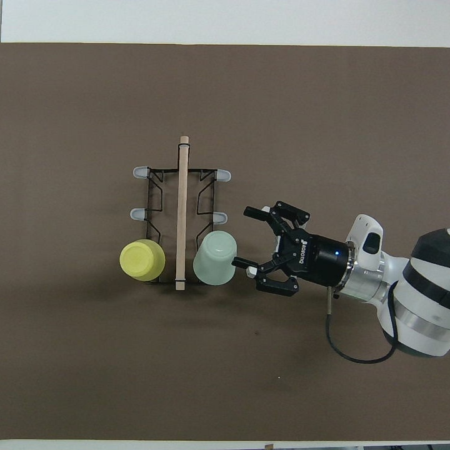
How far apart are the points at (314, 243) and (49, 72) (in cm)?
63.7
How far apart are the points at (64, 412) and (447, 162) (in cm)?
91.1
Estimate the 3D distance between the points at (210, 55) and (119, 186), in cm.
33.5
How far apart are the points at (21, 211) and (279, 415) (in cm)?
64.3
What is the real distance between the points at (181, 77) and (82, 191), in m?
0.31
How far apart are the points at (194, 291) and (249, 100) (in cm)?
40.8
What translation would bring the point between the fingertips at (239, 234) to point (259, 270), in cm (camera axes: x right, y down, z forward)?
2.6, 5.3, -3.4
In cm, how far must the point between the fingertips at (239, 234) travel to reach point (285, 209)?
8.9
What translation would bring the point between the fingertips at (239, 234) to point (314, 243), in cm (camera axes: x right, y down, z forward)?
11.2, 1.3, -2.3
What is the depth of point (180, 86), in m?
0.89
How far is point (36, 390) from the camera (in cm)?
81.9
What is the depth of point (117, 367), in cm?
82.6
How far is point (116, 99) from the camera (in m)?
0.89
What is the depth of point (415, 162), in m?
0.88
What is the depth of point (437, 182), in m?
0.87
